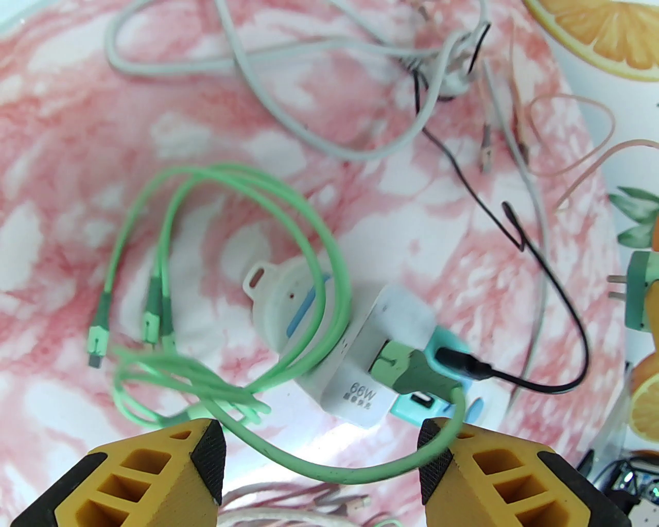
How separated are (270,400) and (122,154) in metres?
0.15

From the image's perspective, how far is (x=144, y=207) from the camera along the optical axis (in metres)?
0.16

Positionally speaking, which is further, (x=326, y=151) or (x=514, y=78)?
(x=514, y=78)

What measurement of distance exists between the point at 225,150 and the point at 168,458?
15.1 cm

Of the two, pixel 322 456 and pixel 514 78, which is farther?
pixel 514 78

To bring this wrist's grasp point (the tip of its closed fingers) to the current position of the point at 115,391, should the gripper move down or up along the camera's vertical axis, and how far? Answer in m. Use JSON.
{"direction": "down", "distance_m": 0.020}

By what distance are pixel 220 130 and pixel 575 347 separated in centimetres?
40.1

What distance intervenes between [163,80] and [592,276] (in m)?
0.46

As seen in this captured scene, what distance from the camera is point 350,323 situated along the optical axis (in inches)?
4.47

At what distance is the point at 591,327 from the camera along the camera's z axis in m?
0.32

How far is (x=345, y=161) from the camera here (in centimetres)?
19.8

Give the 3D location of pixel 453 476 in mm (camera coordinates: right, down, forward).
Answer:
(31, 49, 64)

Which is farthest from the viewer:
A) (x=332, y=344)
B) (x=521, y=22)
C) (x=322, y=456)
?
(x=521, y=22)

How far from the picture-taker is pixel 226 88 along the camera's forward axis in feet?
0.56

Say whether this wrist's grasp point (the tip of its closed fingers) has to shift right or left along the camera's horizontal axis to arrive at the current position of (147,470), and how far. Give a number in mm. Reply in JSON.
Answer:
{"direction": "left", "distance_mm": 39}

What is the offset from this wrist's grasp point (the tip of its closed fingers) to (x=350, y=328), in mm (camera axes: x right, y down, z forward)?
(15, -25, 20)

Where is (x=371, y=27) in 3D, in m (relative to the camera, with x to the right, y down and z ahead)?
(0.038, -0.174, 0.207)

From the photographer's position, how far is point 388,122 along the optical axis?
210mm

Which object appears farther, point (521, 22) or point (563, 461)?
point (521, 22)

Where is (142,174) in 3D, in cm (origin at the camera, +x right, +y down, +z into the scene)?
(-9.1, -4.6, 15.6)

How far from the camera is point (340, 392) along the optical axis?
10.6cm

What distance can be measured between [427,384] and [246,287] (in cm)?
11.2

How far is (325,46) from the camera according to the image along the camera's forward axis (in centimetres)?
19.5

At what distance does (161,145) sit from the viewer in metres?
0.16

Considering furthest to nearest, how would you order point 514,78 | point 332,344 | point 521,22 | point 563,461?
point 521,22
point 514,78
point 332,344
point 563,461

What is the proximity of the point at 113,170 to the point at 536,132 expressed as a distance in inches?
14.16

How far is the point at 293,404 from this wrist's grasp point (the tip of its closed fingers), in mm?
97
